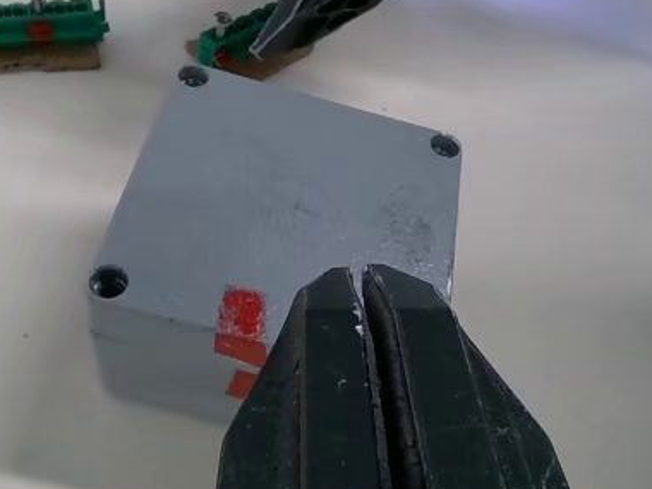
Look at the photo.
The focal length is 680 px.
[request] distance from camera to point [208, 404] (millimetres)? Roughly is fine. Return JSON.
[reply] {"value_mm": 156}
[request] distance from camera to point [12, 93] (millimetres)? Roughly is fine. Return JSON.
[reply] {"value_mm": 211}
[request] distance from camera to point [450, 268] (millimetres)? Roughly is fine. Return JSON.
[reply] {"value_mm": 144}
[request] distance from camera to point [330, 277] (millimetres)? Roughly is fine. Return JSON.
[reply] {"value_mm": 91}
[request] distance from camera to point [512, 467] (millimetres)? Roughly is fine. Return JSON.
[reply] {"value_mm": 62}
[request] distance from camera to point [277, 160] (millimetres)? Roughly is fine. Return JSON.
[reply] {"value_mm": 154}
